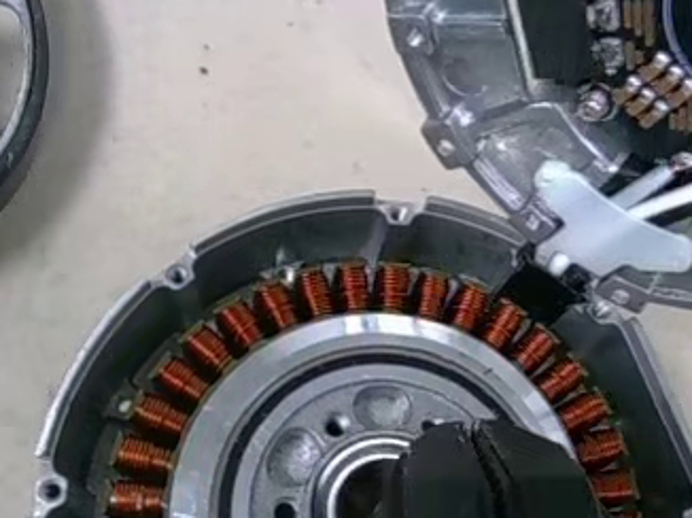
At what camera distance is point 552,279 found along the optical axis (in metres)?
0.13

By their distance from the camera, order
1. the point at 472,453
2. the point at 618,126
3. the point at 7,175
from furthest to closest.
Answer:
the point at 7,175 > the point at 618,126 > the point at 472,453

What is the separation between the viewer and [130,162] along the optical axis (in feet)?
0.52

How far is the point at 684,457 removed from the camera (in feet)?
0.39

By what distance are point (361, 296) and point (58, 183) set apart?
0.203ft

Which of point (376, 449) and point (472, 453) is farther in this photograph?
point (376, 449)

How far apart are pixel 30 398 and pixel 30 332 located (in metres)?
0.01

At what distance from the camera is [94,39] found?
0.17 meters

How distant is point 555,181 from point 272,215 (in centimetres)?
4.2

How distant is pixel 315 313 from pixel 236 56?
0.213 ft

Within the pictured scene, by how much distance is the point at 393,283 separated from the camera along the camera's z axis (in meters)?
0.13

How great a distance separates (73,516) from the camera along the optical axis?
0.11m

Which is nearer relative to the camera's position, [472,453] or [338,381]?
[472,453]

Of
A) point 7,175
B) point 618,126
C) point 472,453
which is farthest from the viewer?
point 7,175

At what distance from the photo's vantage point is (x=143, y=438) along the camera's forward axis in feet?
0.39

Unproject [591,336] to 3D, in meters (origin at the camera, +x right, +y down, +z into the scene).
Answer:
(0.038, 0.012, 0.129)

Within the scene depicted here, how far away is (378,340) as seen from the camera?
5.00 inches

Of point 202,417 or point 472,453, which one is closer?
point 472,453

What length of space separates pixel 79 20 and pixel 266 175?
4.7 centimetres

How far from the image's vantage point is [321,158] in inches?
6.44

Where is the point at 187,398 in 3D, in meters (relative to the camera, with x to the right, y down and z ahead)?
(-0.023, 0.020, 0.122)

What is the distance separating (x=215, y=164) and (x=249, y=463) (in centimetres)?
6.4

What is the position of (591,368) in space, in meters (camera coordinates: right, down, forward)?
(0.039, 0.017, 0.129)
